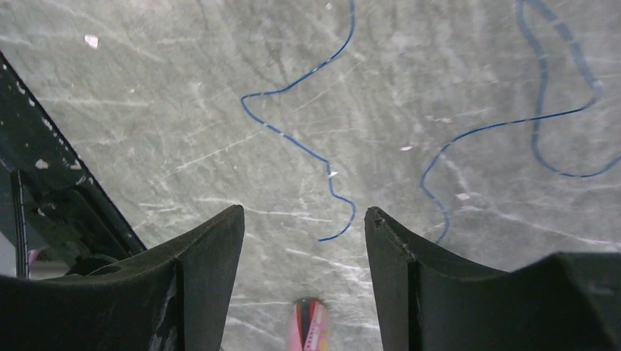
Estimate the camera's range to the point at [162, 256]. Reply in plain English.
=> I'd say 8.6 cm.
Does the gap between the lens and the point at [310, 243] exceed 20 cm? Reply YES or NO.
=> YES
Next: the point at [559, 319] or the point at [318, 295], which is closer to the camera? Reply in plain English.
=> Going with the point at [559, 319].
